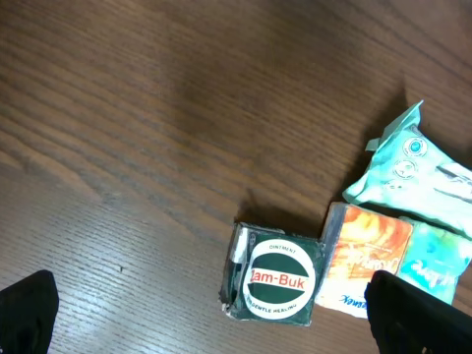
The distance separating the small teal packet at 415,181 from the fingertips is 18 centimetres.
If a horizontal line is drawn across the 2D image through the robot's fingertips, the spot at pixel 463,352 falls below it.
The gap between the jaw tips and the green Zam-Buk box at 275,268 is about 13 centimetres.
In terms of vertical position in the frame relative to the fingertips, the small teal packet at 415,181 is further up.
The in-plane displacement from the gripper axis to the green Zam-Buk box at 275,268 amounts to 5 centimetres to the right and 8 centimetres down.
